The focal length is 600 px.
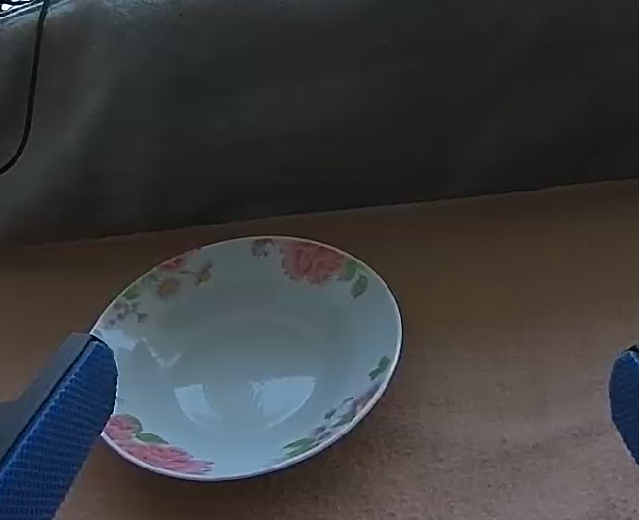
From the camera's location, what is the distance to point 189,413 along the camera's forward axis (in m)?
0.318

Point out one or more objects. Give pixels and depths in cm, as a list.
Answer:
- floral bowl (249, 358): 34.7 cm

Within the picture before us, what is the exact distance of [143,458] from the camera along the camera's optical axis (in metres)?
0.268

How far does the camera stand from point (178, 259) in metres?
0.386

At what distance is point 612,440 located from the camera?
0.261 meters

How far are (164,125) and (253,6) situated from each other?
9.8 centimetres

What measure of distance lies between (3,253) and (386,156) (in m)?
0.329

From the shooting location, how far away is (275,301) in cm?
37.2

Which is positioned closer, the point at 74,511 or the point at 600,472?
the point at 600,472

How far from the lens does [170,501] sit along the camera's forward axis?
279 mm

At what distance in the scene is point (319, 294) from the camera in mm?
363

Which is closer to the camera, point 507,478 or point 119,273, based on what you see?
point 507,478

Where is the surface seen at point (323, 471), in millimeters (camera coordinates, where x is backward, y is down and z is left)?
(-283, 105, -1)

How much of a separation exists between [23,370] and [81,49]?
0.708 feet

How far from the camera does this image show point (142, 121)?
372 millimetres

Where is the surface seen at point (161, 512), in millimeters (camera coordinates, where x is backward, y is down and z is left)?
(-275, 128, 79)

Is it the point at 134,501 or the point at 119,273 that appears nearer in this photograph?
the point at 134,501

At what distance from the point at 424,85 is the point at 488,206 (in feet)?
0.340
